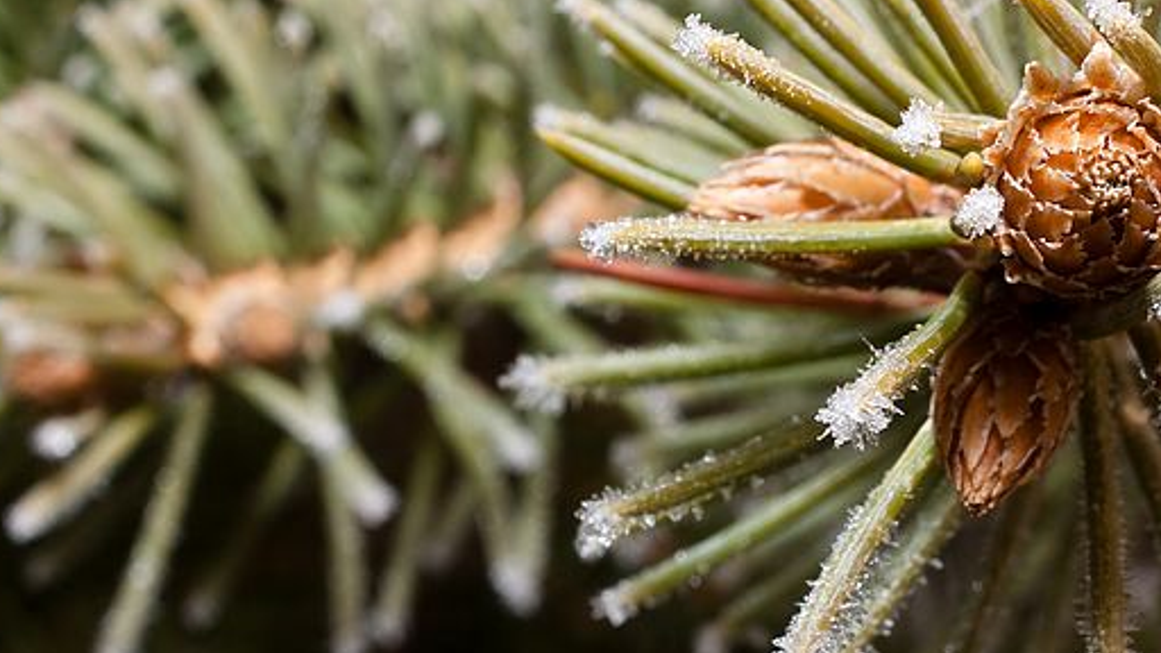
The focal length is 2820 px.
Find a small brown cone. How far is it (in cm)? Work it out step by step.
Pixel: (833, 200)
Edges: (715, 173), (960, 264)
Span in the image = √((960 - 715)² + (264 - 173)²) = 261 px
Physical span ≈ 1.1 cm
Depth = focal length · physical span / span in the image = 2820 · 1.1 / 261 = 11.9 cm
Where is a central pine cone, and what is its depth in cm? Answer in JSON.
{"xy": [1085, 191], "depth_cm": 10.8}
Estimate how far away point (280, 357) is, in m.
0.155
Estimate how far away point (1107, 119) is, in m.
0.109
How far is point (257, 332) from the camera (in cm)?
15.4
